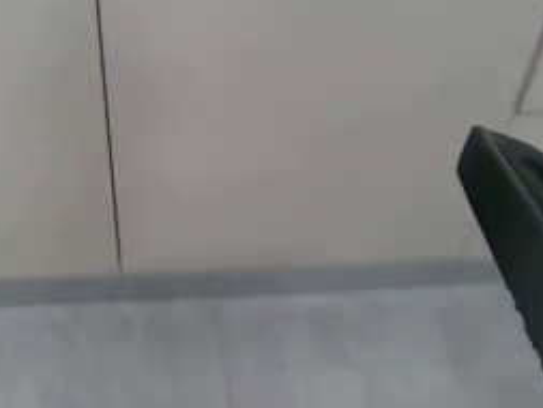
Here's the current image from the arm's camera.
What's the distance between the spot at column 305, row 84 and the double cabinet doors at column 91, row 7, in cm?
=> ~21.6 cm
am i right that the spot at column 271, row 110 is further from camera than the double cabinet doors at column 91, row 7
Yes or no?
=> yes
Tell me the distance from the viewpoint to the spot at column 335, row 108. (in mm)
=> ~701 mm
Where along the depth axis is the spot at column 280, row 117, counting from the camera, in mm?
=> ~697 mm
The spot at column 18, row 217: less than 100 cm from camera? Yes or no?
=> yes
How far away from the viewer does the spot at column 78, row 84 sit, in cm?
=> ~62.1 cm
